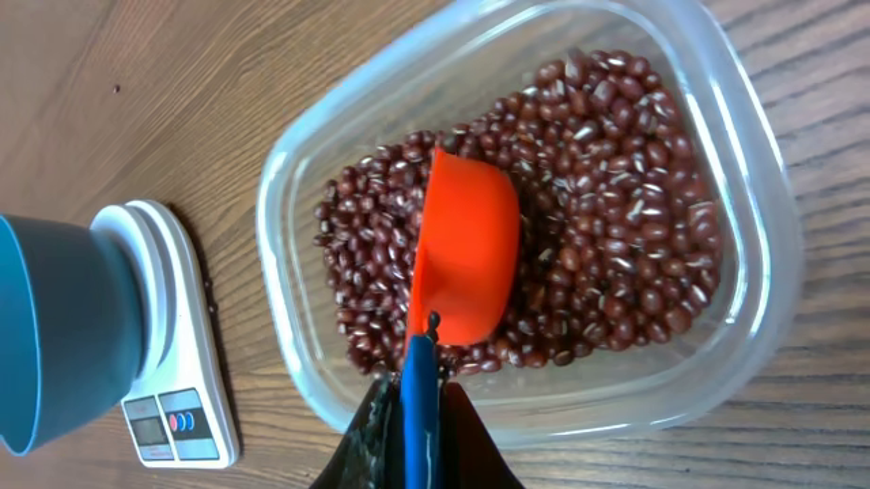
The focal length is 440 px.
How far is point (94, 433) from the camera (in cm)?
50.2
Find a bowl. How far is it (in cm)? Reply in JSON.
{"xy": [469, 55], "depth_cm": 12.8}
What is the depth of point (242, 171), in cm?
30.7
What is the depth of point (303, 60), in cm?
26.6
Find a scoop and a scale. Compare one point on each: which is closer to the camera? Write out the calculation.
Scoop: at (469, 231), depth ≈ 12.6 cm
Scale: at (177, 406), depth ≈ 33.6 cm
Compare the depths: 12.6 < 33.6
Answer: scoop
